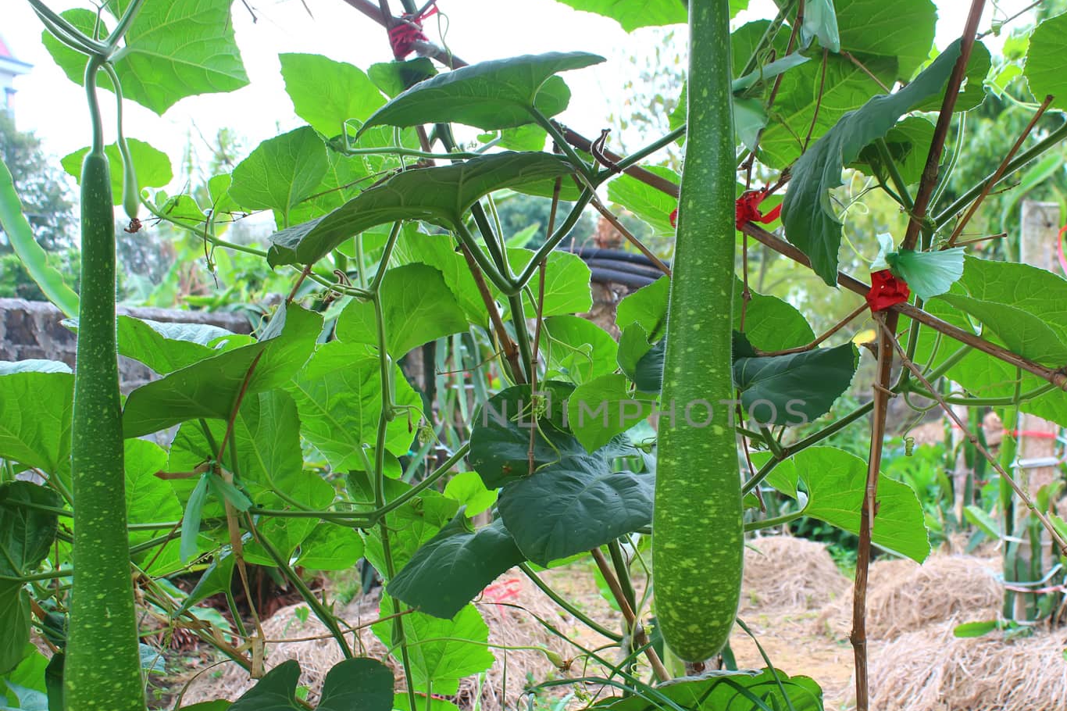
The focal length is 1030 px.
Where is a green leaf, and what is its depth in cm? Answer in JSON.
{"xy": [416, 199], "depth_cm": 88.4}
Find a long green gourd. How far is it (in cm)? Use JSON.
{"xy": [100, 516], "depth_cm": 78.3}
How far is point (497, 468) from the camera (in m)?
0.95
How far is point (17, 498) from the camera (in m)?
1.02
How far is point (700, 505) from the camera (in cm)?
63.7
